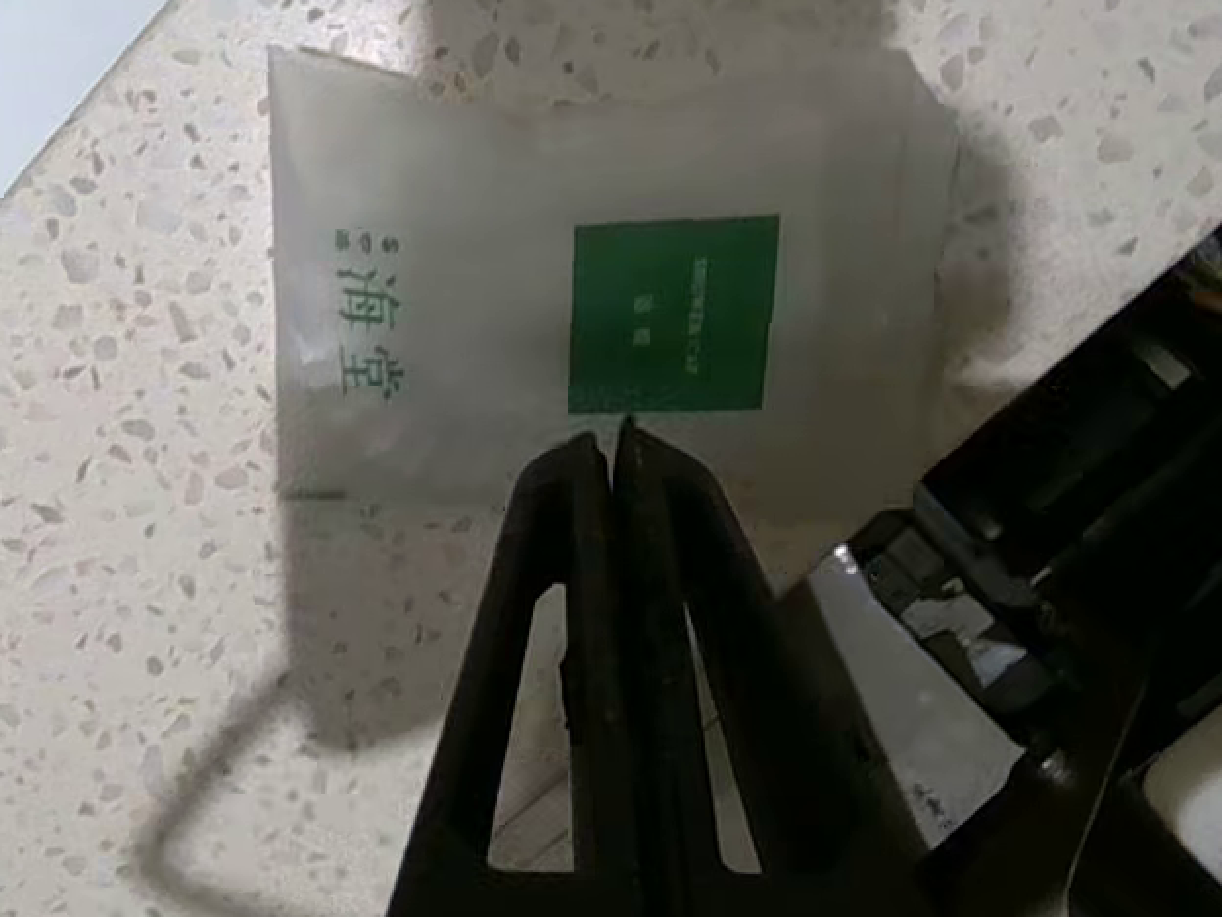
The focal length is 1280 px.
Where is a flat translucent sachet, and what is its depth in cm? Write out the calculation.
Position in the image: (604, 273)
Endpoints: (276, 284), (932, 286)
Size in the image = sqrt((932 - 276)**2 + (286 - 284)**2) = 656 px
Real size ~ 9.3 cm
Depth = focal length * real size / size in the image = 1280 * 9.3 / 656 = 18.1 cm
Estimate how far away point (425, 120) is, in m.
0.169
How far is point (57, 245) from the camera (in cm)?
19.4
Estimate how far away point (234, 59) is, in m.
0.183
